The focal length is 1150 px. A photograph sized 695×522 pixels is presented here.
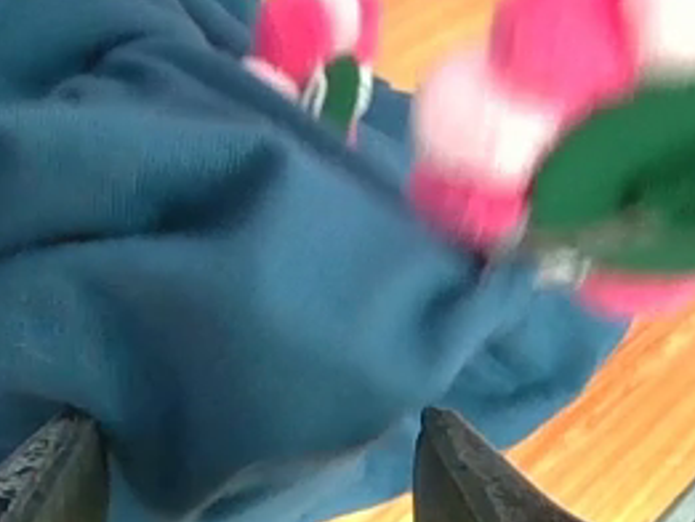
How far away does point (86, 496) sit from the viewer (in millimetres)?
120

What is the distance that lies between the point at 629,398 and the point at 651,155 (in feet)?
1.210

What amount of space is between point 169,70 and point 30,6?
2.00 inches

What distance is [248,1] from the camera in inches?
13.79

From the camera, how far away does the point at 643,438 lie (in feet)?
1.546

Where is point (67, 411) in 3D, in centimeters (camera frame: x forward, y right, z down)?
(13.9, -3.5, 1.8)

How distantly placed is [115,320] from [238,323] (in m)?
0.017

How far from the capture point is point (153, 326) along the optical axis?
14.1 cm

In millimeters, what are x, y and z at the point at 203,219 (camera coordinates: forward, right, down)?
(148, -19, -5)

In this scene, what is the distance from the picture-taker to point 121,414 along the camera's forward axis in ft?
0.471

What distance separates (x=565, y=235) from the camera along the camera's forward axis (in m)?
0.126

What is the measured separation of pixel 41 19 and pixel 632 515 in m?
0.323

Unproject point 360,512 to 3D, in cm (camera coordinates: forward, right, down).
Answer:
(36.8, 0.4, 8.1)

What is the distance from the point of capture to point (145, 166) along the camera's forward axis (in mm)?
146

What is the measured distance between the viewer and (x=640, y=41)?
0.344 ft

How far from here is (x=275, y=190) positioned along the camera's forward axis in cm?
14.6
